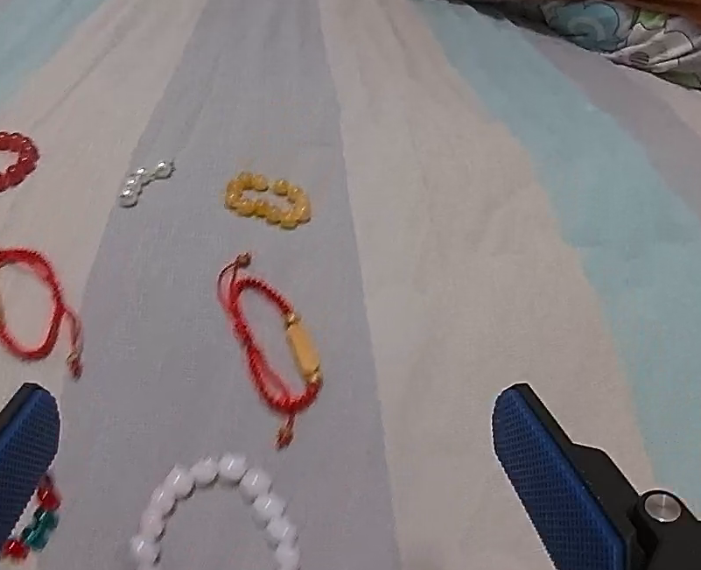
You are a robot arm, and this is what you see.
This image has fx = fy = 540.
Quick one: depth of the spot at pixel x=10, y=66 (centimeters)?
43.6 cm
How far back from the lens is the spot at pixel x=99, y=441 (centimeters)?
21.1 cm
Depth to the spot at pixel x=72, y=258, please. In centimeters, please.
27.6 cm
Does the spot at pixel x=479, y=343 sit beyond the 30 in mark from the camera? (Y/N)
N
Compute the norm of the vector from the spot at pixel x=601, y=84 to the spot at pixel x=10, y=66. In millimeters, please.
679 mm
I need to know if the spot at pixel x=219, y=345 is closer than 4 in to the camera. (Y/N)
N
